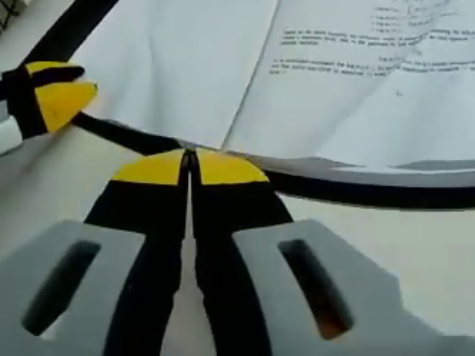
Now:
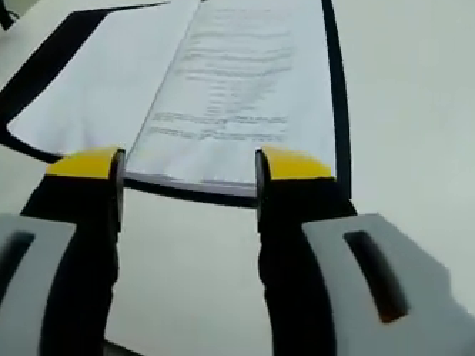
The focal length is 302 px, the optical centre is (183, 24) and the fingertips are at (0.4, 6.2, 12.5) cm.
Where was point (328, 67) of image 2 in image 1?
out of view
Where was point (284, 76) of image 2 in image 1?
out of view
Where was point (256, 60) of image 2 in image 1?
out of view
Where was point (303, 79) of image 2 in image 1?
out of view
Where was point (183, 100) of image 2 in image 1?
[328, 9]
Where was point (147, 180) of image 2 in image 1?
[291, 171]
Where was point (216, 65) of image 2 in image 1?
out of view
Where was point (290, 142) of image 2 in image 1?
out of view
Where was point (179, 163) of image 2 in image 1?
[347, 130]
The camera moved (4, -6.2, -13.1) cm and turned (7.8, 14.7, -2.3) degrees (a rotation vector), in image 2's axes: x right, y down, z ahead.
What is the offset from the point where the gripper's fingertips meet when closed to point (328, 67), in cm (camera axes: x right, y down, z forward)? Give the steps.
Same point in image 1: out of view, so can't triangulate
Estimated depth ≈ 28.3 cm
Right of the camera ≈ 15.0 cm
Down from the camera ≈ 4.5 cm
From the fingertips = (right, down, depth) - fingertips = (15.0, 4.5, 28.3) - (0.4, 6.2, 12.5) = (14.6, -1.7, 15.8) cm
Would closing now pinch that exact spot? no
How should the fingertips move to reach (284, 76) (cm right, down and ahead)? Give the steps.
Same point in image 1: out of view, so can't triangulate
Estimated depth ≈ 29.3 cm
Right of the camera ≈ 10.3 cm
Down from the camera ≈ 5.3 cm
From the fingertips = (right, down, depth) - fingertips = (10.3, 5.3, 29.3) - (0.4, 6.2, 12.5) = (9.9, -0.9, 16.8) cm
Would closing now pinch that exact spot? no
